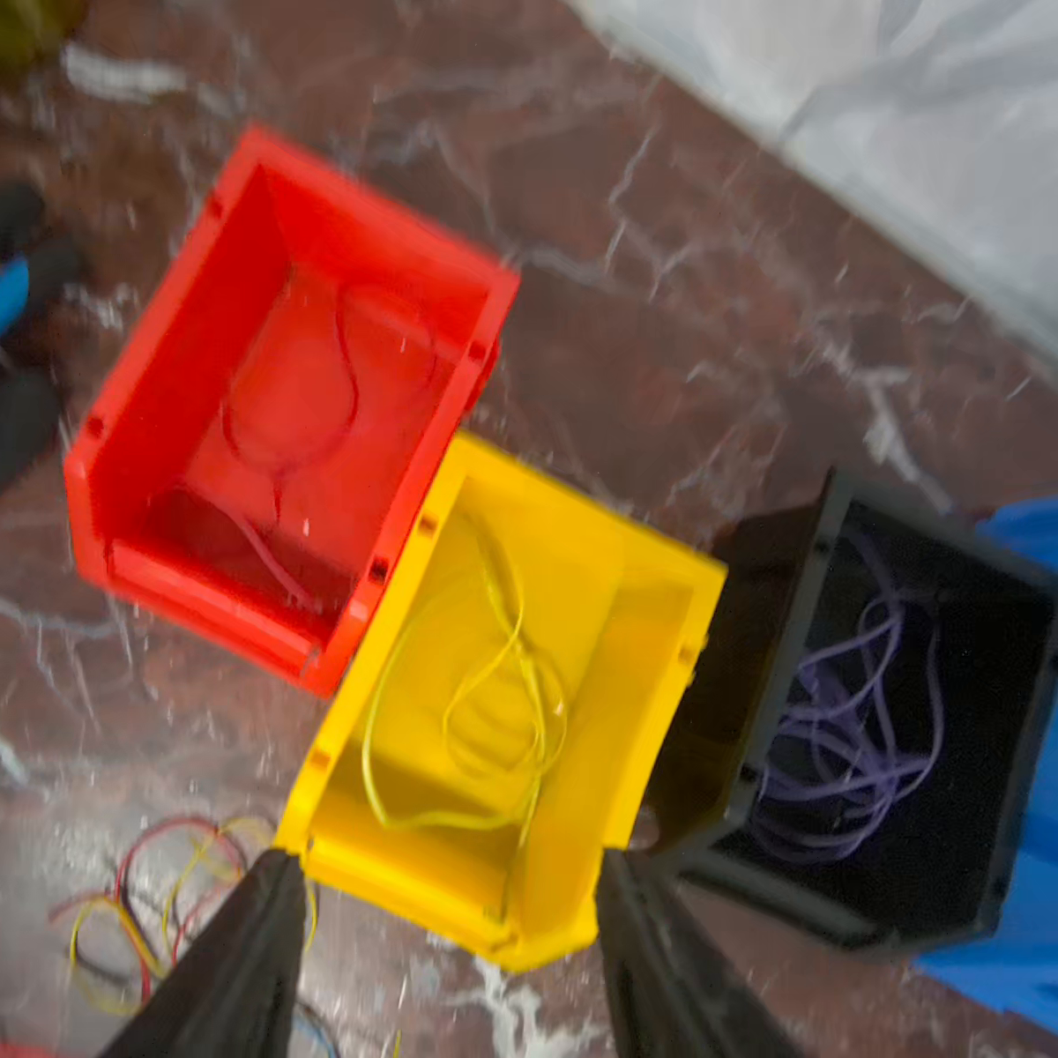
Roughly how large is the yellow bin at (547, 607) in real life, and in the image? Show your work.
Real size ≈ 18.2 cm
Opposite edges: (416, 923), (605, 510)
Apparent size = √((605 - 416)² + (923 - 510)²) = 454 px
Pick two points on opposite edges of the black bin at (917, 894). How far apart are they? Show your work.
Real size ≈ 18.3 cm
Opposite edges: (802, 929), (921, 506)
Apparent size = √((921 - 802)² + (929 - 506)²) = 439 px
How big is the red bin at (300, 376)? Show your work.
Real size ≈ 18.4 cm
Opposite edges: (177, 622), (387, 201)
Apparent size = √((387 - 177)² + (622 - 201)²) = 470 px
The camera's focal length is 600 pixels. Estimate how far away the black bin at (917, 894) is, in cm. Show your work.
Depth = focal length · real size / apparent size = 600 · 18.3 / 439 = 25.0 cm
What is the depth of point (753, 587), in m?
0.28
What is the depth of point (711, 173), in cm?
33.7
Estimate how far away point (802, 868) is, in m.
0.30
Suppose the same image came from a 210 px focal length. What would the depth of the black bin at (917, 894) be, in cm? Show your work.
Depth = focal length · real size / apparent size = 210 · 18.3 / 439 = 8.8 cm
